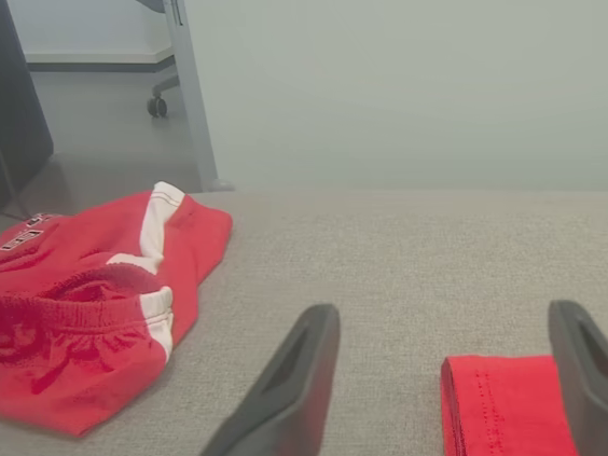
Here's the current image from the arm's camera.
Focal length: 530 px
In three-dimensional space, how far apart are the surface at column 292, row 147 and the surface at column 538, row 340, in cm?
About 63.4 centimetres apart.
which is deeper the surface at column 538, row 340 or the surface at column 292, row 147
That would be the surface at column 292, row 147.
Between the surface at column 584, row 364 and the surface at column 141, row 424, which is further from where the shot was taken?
The surface at column 141, row 424.
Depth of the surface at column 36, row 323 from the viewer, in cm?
About 32.7 centimetres.
